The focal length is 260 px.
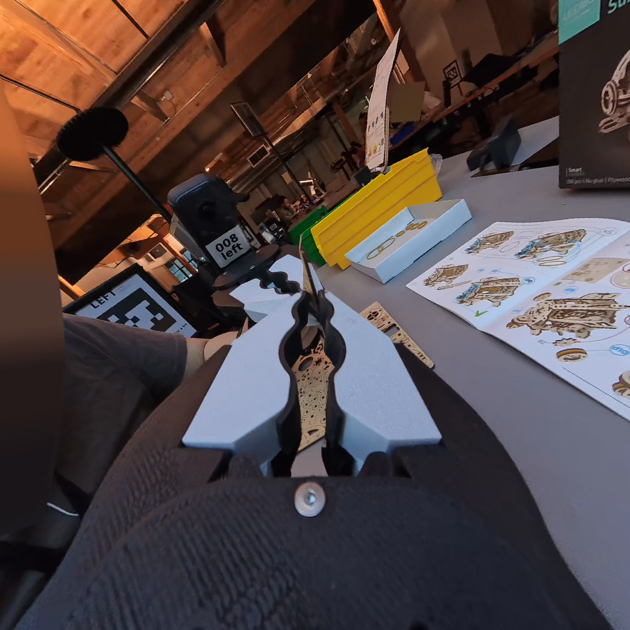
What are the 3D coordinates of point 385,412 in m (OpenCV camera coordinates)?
(0.019, 0.026, 0.071)

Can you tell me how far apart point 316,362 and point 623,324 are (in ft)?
0.911

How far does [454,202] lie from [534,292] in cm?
25.6

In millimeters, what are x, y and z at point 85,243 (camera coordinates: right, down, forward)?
(-4315, -1346, 4962)

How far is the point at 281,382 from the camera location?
0.080m

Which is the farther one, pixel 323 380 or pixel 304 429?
pixel 323 380

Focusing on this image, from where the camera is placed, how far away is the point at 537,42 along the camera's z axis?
1795mm

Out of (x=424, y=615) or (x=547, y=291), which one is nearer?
(x=424, y=615)

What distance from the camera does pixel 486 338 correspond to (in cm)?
21.8

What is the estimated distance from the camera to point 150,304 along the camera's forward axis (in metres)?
0.849

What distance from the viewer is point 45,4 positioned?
7.472ft

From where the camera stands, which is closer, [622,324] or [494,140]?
[622,324]

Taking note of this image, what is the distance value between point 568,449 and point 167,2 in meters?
4.830

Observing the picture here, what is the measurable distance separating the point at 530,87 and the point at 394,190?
5810 millimetres

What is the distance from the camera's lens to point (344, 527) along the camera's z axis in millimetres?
46

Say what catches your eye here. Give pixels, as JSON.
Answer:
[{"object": "green bin", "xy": [305, 221]}, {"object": "white tray", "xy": [439, 218]}]

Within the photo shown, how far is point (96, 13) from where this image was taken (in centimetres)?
259.6

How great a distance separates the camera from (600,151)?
0.245m
